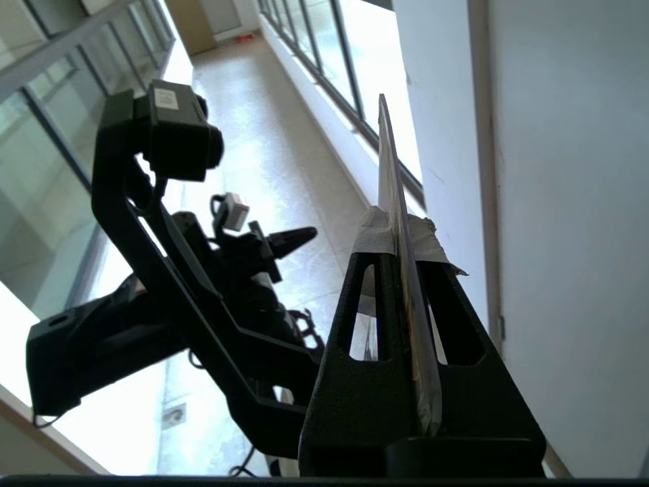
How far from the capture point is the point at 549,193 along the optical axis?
71.3 centimetres

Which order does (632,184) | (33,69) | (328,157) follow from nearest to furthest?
1. (632,184)
2. (33,69)
3. (328,157)

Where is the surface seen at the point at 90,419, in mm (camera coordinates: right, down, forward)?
(-726, 549, 1415)

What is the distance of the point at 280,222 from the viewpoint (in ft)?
9.315

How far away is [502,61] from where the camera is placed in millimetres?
709

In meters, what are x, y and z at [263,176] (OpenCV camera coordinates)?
(-0.457, -0.515, 3.399)

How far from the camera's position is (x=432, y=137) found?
1073mm

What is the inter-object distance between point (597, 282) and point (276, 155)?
3126 mm

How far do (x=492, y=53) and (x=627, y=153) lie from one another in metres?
0.312

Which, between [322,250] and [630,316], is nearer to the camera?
[630,316]

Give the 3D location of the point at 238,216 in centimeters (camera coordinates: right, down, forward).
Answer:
(-11.4, -3.7, 60.4)

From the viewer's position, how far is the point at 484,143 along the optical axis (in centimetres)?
85.8

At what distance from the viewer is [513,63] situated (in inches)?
26.65

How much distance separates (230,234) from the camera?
0.630 m

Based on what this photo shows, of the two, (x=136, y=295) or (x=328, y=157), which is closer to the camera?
(x=136, y=295)

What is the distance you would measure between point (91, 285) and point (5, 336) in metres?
0.501

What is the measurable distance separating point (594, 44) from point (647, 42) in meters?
0.075

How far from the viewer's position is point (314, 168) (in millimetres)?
3249

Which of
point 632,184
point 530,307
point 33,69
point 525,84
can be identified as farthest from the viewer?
point 33,69

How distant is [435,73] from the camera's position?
0.923 meters

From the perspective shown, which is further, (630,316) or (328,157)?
(328,157)

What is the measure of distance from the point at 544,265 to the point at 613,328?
17.6cm

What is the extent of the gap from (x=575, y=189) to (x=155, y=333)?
65.1 cm
